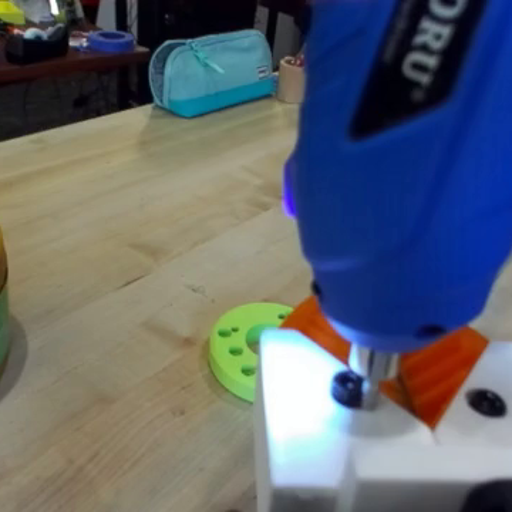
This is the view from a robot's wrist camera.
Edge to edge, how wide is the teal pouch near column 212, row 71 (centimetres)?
10.2 cm.
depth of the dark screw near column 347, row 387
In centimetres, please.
11.9 cm.
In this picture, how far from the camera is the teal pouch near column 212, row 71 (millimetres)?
752 mm.
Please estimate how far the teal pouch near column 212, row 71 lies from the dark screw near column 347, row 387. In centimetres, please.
70.5 cm.
